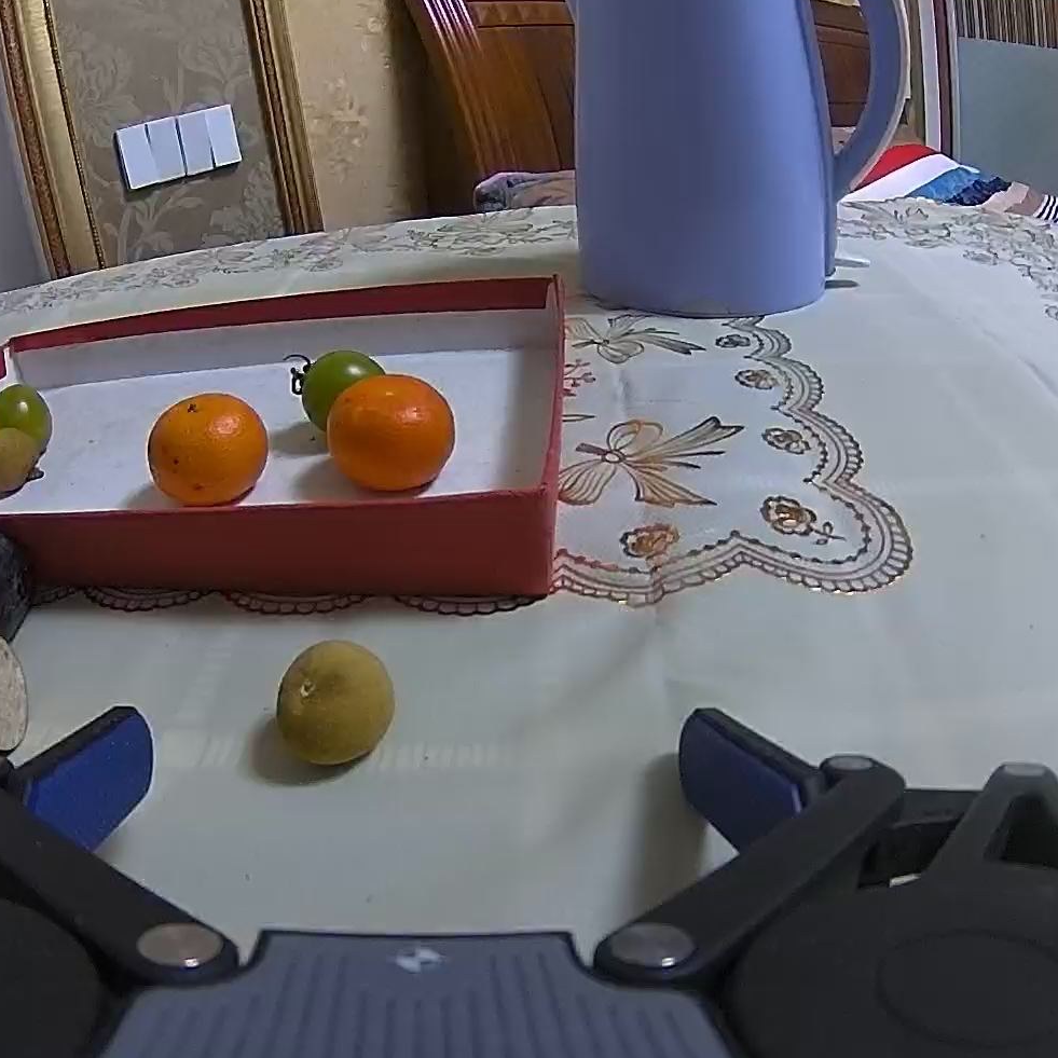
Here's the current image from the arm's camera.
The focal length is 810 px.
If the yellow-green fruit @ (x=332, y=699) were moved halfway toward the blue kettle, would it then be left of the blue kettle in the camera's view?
yes
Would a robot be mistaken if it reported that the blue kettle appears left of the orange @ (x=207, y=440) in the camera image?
yes
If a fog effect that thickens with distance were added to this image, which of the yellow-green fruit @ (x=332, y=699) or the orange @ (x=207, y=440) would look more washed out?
the orange
